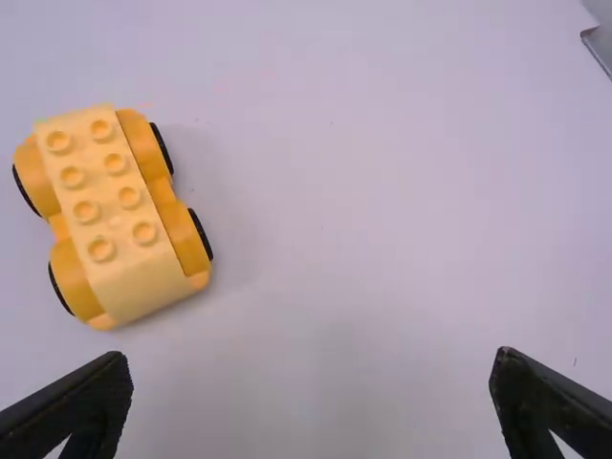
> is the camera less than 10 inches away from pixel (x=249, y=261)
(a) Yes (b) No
a
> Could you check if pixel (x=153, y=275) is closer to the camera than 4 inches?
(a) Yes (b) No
b
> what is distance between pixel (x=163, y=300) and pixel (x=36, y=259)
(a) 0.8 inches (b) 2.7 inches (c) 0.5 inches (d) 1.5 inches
b
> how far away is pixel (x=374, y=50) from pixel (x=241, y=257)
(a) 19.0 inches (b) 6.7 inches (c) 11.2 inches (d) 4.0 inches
b
